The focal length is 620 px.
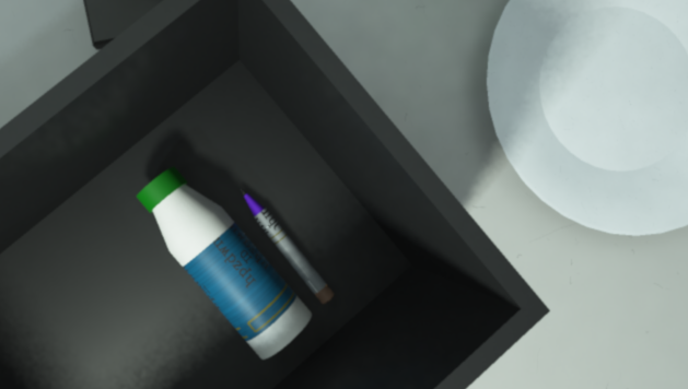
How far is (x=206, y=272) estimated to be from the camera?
369mm

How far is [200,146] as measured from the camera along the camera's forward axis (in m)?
0.407

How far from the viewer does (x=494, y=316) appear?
0.277m

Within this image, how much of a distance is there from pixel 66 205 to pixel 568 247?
34.4 cm

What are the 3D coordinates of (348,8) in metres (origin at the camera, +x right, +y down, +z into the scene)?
(0.003, -0.129, 0.427)

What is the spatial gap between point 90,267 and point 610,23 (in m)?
0.398

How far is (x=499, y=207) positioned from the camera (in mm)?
444

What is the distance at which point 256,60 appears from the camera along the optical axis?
360mm

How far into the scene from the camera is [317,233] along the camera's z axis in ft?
1.378

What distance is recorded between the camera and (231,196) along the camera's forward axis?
0.411 m

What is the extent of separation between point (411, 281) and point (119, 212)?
19.4 centimetres

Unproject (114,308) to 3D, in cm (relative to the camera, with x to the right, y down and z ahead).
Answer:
(-14.9, 7.4, 39.8)

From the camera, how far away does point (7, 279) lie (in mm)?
387

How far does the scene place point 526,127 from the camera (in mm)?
435

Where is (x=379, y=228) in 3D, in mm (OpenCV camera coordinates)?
(24, 23, 427)
